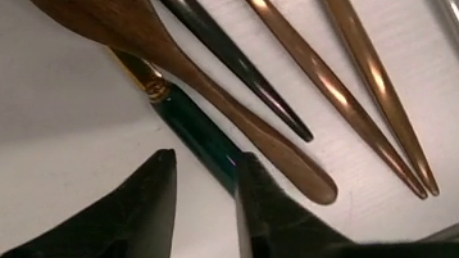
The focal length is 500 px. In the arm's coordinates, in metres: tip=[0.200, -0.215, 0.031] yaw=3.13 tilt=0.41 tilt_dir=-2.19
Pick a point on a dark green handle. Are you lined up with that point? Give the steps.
Dark green handle: at (199, 135)
Going straight down, the gripper lands at: (189, 124)
Gap right in the image ≈ 0.003 m
Gap up in the image ≈ -0.005 m
Image right, in the arm's axes = (cos(yaw), sin(yaw)) = (cos(3.13), sin(3.13)) = (-1.000, 0.012)
Image up, in the arm's axes = (-sin(yaw), cos(yaw)) = (-0.012, -1.000)
Move = gap right * image right + gap up * image up = 0.003 * (-1.000, 0.012) + (-0.005) * (-0.012, -1.000) = (-0.003, 0.005) m
Target = tip + move = (0.200, -0.215) + (-0.003, 0.005) = (0.197, -0.210) m
Length of the move = sqrt((-0.003)^2 + 0.005^2) = 0.006 m
Lined up (within 0.02 m)? 0.006 < 0.02, so yes
